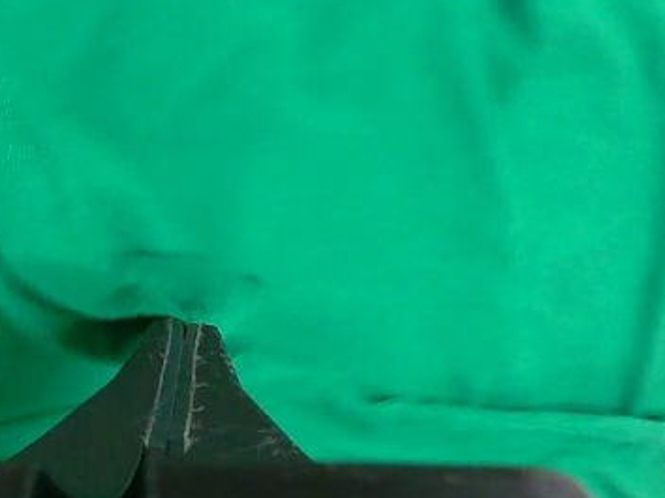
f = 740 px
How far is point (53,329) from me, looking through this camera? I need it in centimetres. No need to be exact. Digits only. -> 16
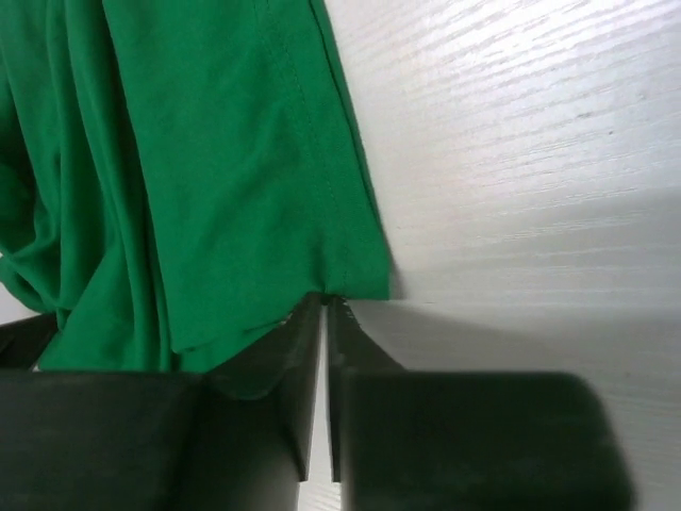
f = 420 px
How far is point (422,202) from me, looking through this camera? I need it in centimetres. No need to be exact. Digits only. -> 13
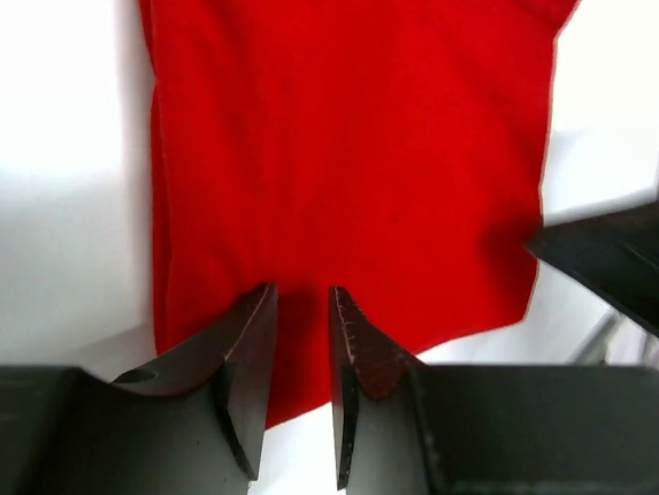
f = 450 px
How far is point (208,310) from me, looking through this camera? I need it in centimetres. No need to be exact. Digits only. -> 14
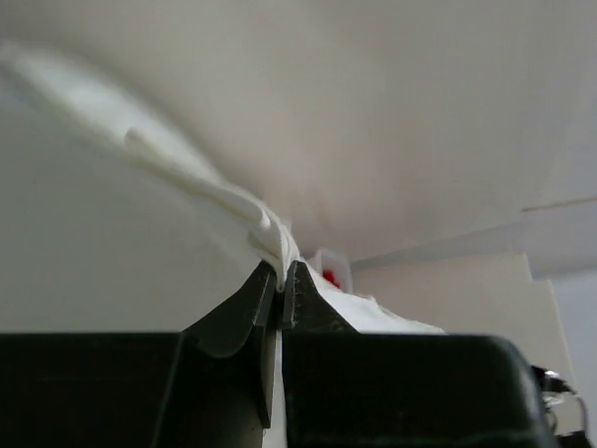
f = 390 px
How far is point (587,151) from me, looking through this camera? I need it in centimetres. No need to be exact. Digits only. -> 65
